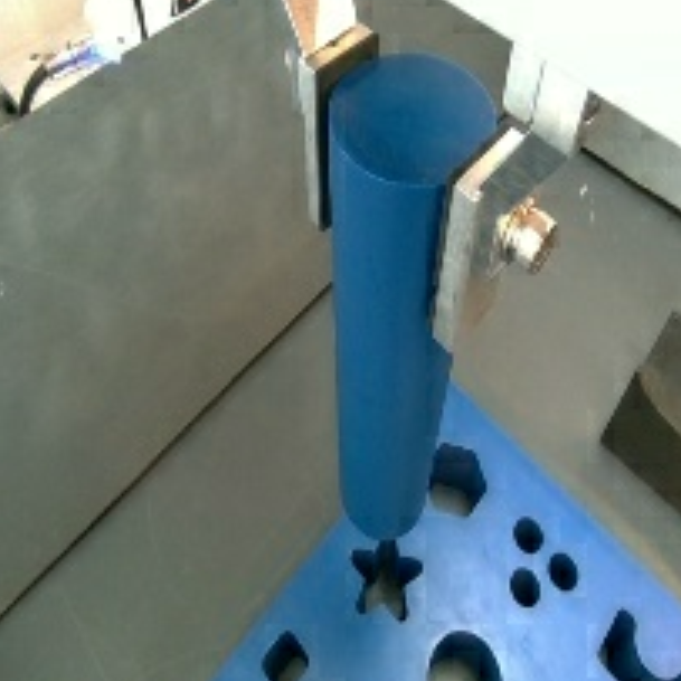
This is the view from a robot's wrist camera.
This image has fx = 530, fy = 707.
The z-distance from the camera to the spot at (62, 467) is 0.385 m.
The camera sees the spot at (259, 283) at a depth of 0.461 m.
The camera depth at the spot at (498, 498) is 0.341 m.
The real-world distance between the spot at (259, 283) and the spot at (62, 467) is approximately 0.186 m.
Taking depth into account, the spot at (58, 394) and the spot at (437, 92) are 0.348 m apart.
